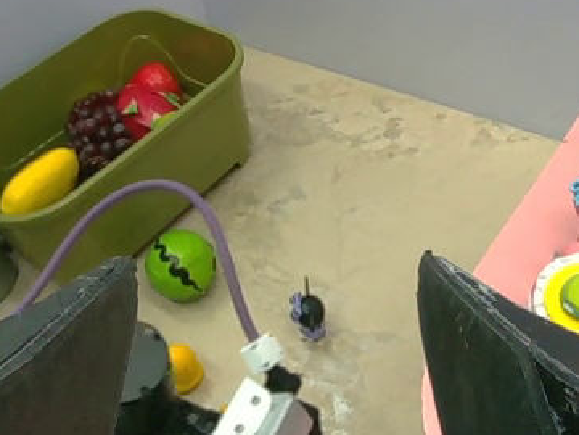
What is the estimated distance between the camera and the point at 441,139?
34.34 inches

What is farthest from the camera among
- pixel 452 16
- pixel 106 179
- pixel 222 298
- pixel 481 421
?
pixel 452 16

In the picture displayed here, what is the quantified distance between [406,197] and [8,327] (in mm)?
740

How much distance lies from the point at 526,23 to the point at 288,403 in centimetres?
59.0

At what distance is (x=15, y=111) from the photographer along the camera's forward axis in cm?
85.9

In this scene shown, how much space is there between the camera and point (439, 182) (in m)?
0.82

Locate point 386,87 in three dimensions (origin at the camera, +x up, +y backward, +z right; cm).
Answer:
(19.9, -96.9, 14.9)

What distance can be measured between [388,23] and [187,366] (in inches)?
21.38

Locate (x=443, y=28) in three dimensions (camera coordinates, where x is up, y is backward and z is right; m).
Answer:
(0.251, -0.834, 0.204)

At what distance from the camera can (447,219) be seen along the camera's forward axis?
2.545 ft

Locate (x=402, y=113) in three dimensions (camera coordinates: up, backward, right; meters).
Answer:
(0.152, -0.923, 0.166)

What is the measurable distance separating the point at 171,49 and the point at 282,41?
20.5cm

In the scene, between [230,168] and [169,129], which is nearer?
[169,129]

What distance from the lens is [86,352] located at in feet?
0.37

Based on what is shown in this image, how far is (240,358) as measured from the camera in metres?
0.70

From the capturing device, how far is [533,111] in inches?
32.74

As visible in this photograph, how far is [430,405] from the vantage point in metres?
0.25

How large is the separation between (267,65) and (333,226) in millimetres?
385

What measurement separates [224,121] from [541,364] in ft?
2.43

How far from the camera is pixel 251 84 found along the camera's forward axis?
1032mm

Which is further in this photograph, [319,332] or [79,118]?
[79,118]

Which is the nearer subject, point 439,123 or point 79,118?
point 79,118

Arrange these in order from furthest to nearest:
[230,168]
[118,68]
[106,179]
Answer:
[118,68], [230,168], [106,179]
